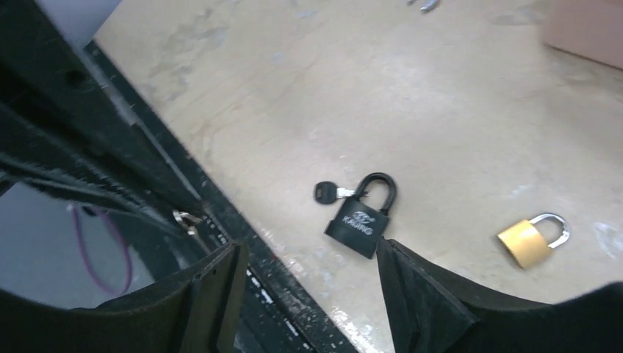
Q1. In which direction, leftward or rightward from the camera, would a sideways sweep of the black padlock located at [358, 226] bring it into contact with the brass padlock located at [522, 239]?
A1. rightward

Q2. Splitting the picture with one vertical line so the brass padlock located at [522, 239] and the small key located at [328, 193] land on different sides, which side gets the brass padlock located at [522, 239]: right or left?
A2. right

